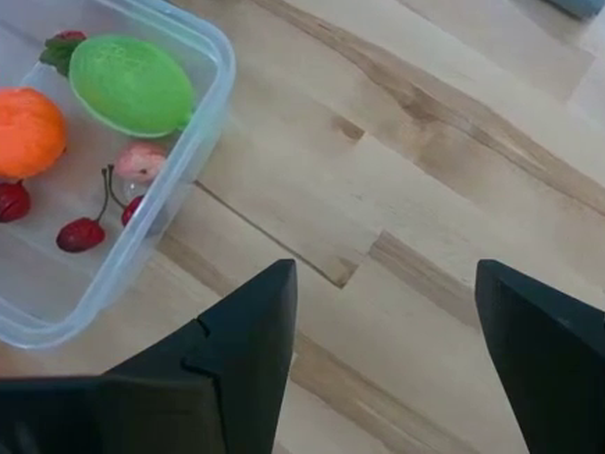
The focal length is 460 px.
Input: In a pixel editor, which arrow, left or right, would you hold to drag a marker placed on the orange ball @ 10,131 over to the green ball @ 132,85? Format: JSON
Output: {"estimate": "right"}
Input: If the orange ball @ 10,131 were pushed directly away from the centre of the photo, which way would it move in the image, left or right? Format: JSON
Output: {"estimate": "left"}
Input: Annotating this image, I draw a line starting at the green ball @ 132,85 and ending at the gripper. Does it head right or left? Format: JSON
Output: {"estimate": "right"}
